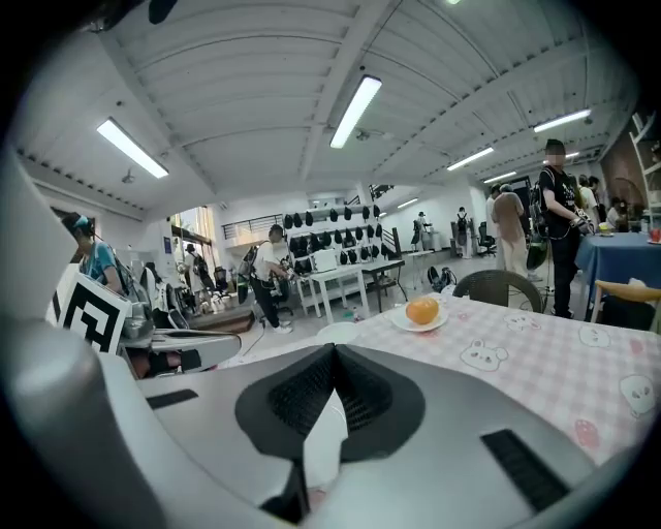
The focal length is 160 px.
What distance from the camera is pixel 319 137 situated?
1.958 m

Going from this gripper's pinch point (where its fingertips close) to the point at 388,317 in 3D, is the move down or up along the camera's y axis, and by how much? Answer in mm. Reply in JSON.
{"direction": "down", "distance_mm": 94}

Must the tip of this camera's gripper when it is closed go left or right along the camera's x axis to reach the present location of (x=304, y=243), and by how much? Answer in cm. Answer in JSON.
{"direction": "left", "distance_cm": 52.3}

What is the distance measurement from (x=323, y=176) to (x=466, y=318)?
12.832ft

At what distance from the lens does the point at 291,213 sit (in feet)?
8.734

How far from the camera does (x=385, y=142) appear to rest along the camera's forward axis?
252.8cm

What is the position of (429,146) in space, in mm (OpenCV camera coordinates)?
(2051, -2636, 2548)

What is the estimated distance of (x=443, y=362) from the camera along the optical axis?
21.6 cm

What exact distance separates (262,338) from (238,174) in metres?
3.085

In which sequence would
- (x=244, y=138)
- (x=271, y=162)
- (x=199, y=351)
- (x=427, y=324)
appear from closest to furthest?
(x=199, y=351) < (x=427, y=324) < (x=244, y=138) < (x=271, y=162)

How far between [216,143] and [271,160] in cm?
107.1

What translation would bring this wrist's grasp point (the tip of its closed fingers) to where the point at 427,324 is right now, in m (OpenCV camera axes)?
(0.237, 0.088, 0.235)

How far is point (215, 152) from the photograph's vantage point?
1773 millimetres

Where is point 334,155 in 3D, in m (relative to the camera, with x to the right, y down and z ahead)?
(0.001, -2.308, 2.790)

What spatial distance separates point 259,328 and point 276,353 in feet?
8.453

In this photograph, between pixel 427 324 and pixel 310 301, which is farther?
pixel 310 301

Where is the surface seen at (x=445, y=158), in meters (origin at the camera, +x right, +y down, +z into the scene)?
(2.972, -2.923, 3.120)

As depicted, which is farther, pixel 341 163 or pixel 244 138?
pixel 341 163

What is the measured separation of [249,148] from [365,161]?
2507mm

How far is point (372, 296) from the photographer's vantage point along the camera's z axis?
292.0 centimetres

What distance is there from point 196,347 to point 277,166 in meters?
3.553

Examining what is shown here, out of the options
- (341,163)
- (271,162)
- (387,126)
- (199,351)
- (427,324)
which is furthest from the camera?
(341,163)

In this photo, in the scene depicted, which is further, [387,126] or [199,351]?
[387,126]

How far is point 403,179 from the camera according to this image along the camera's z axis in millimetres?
4074

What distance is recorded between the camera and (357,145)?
100.76 inches

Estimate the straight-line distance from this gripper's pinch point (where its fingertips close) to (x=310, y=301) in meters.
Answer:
2.820

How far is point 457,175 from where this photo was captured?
12.840 feet
